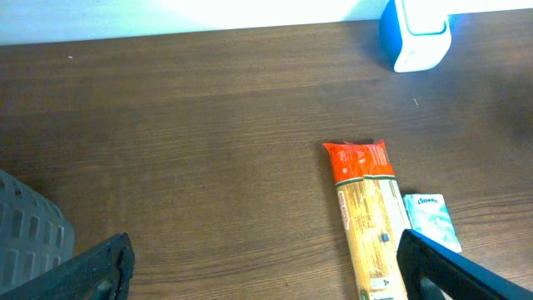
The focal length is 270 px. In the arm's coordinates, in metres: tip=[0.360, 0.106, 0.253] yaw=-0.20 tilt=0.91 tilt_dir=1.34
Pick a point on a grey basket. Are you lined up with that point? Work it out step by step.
Grey basket: at (36, 229)
Going straight down, the gripper lands at: (255, 272)
Offset right in the image ≈ -0.213 m
Offset up in the image ≈ 0.031 m
Image right, in the arm's axes = (cos(yaw), sin(yaw)) = (cos(-0.20), sin(-0.20)) = (0.980, -0.199)
Image up, in the arm's axes = (-sin(yaw), cos(yaw)) = (0.199, 0.980)
Move = offset right × image right + offset up × image up = -0.213 × (0.980, -0.199) + 0.031 × (0.199, 0.980) = (-0.203, 0.073) m
New position = tip + move = (0.360, 0.106) + (-0.203, 0.073) = (0.157, 0.179) m
Length of the move = √((-0.203)² + 0.073²) = 0.216 m
Lined up (within 0.02 m)? 0.216 ≥ 0.02, so no
